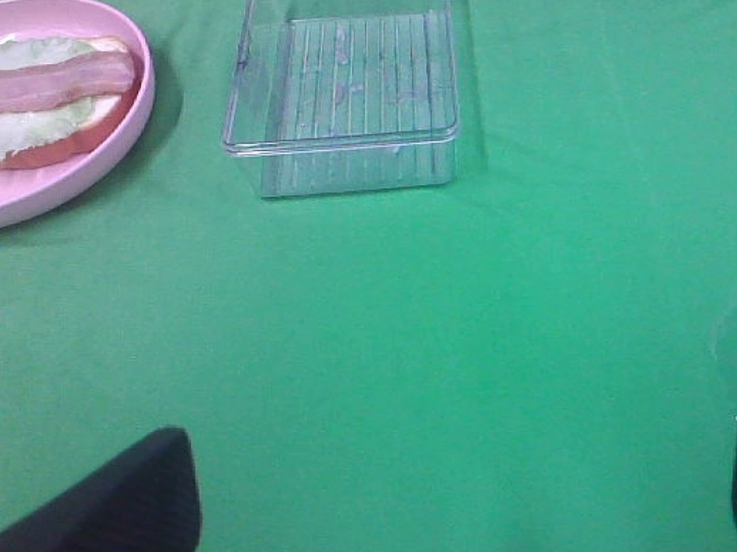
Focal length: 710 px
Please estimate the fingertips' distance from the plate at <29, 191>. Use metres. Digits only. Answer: 0.381
